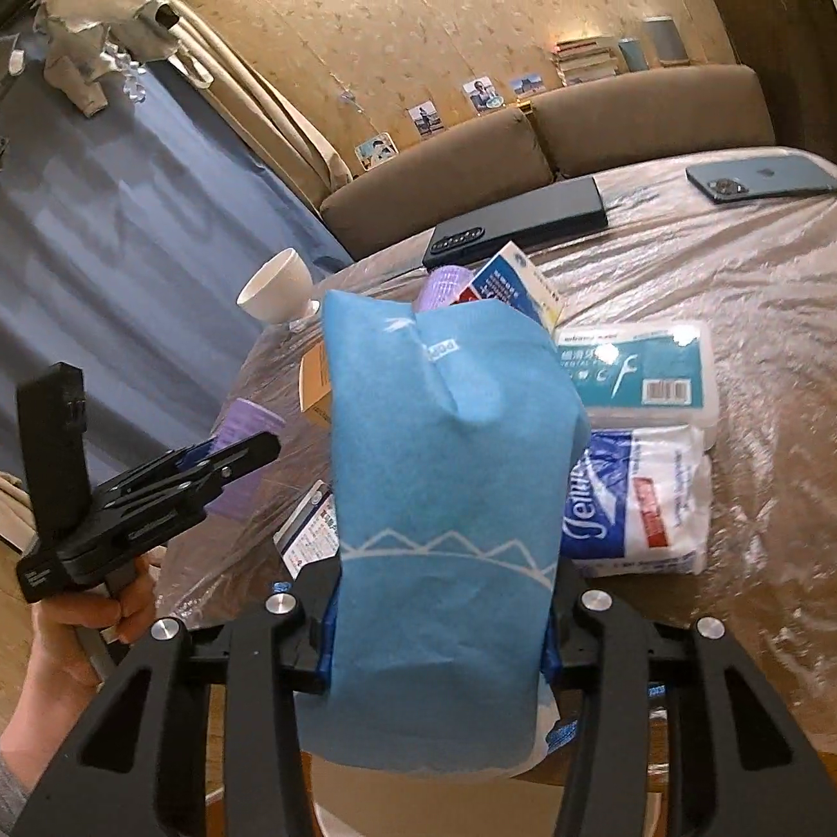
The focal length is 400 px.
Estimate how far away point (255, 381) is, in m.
0.397
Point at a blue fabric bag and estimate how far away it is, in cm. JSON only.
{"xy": [463, 431], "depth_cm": 7.9}
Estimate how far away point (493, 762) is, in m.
0.069
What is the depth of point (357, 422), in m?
0.082
